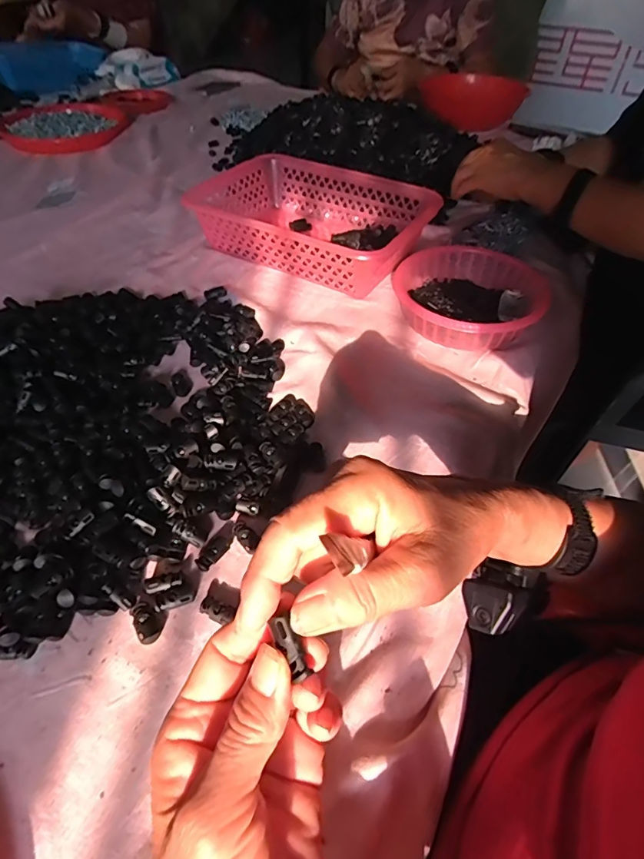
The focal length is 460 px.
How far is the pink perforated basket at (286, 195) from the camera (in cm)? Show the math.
Opposite edges: (185, 193), (413, 248)
Real size ≈ 33.0 cm
Apparent size = √((413 - 185)² + (248 - 193)²) = 235 px
Depth = focal length · real size / apparent size = 460 · 33.0 / 235 = 64.6 cm
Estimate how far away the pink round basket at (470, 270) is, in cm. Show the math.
Opposite edges: (392, 280), (549, 307)
Real size ≈ 19.0 cm
Apparent size = √((549 - 392)² + (307 - 280)²) = 159 px
Depth = focal length · real size / apparent size = 460 · 19.0 / 159 = 55.0 cm
